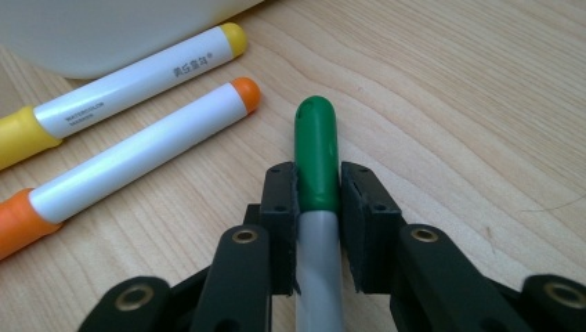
* **closer to camera (the yellow marker at [125, 75] vs the green-capped marker at [317, 148]):** The green-capped marker.
* **depth reading for the point at [138, 212]:** 11.4 cm.
* **distance the orange marker at [138, 157] to the point at [149, 267]:** 3.9 cm.
* **spatial distance the yellow marker at [125, 75] to the green-capped marker at [317, 148]:** 8.7 cm.
* **nearest to cam (the point at [376, 38]|the orange marker at [138, 157]):** The orange marker at [138, 157].
* **deeper of the point at [552, 79] and the point at [507, 274]:** The point at [552, 79].
* **the point at [149, 267] z-depth:** 10.6 cm.
* **distance from camera to the point at [438, 126]:** 12.7 cm.
